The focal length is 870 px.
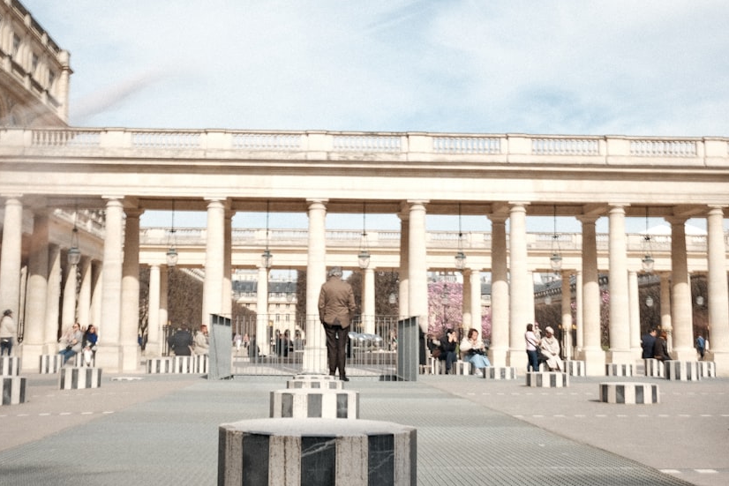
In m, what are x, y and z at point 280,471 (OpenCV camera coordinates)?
(-0.49, 1.32, 5.01)

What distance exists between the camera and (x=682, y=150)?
3855 centimetres

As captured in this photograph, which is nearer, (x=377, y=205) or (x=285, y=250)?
(x=377, y=205)

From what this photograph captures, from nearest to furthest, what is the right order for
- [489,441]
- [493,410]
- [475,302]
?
[489,441] < [493,410] < [475,302]

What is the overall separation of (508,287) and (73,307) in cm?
2409

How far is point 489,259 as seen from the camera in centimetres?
6289

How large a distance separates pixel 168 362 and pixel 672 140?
77.7ft

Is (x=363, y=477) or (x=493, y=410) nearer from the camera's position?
(x=363, y=477)

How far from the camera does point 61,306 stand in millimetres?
57968

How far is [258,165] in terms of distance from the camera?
122ft

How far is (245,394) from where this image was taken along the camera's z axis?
1957 centimetres

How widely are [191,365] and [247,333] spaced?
481 cm

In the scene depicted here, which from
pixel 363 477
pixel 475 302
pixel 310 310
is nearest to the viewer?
pixel 363 477

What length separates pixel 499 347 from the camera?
39653mm

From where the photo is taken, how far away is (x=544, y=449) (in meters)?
10.7

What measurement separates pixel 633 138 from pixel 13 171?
120 ft

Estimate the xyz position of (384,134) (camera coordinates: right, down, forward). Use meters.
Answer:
(0.87, -4.77, 38.07)

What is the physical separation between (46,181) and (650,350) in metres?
25.3

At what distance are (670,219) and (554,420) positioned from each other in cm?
2885

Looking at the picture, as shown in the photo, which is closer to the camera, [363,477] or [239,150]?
[363,477]

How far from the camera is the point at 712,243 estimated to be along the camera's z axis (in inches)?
1507

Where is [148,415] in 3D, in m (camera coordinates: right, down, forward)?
(-3.57, 2.86, 14.29)

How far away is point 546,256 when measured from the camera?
6484 cm
